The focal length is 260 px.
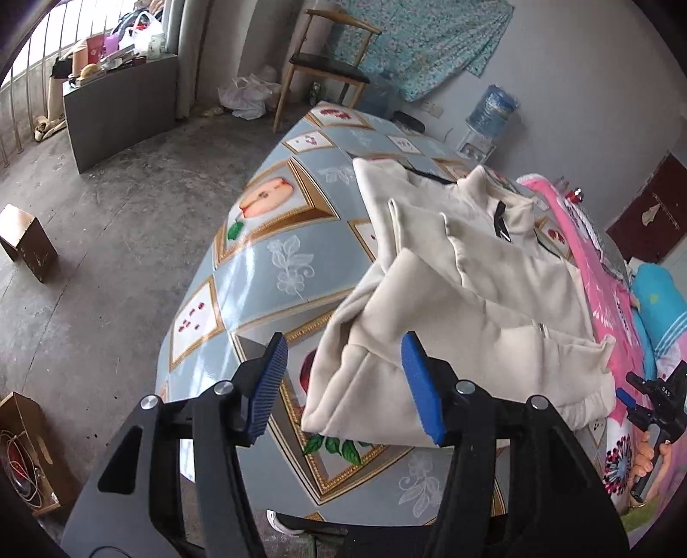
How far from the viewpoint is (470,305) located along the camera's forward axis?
212 mm

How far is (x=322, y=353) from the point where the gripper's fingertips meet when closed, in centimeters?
4.6

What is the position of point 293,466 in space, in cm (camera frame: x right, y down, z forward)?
(-3.2, 12.0, 13.0)

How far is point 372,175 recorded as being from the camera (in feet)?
1.012

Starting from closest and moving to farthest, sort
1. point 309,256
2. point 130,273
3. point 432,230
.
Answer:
point 309,256, point 432,230, point 130,273

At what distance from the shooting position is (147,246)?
0.649 meters

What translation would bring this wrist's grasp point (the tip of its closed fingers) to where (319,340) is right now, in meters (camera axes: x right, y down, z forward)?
(-0.018, 0.013, 0.055)

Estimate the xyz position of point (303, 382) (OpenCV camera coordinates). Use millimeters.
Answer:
(-28, 73, 164)

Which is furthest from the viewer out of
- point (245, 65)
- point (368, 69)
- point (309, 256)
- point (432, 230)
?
point (368, 69)

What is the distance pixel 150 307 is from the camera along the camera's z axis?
565 millimetres

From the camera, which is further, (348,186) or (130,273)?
(130,273)

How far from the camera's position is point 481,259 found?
1.007 feet

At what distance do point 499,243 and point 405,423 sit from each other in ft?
0.964

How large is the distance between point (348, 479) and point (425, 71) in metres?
2.090

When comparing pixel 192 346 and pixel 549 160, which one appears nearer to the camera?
pixel 192 346

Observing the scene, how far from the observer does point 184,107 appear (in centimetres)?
99.8

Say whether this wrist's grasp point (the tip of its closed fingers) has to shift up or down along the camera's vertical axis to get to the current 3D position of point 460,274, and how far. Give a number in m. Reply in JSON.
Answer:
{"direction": "up", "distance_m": 0.034}

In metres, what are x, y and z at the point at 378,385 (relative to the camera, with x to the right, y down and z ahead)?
(0.021, 0.071, 0.155)

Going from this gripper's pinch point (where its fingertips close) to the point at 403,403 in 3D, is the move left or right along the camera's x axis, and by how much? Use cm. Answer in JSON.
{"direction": "right", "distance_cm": 3.8}

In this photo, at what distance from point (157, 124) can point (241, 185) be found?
0.641 meters

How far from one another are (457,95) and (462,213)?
5.836ft

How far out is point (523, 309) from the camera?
11.11 inches

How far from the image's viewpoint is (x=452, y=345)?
7.36 inches

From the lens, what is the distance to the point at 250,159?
102.8 centimetres

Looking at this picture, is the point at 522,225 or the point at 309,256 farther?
the point at 522,225

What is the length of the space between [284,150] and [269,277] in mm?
236

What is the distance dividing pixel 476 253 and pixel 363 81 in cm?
117.1
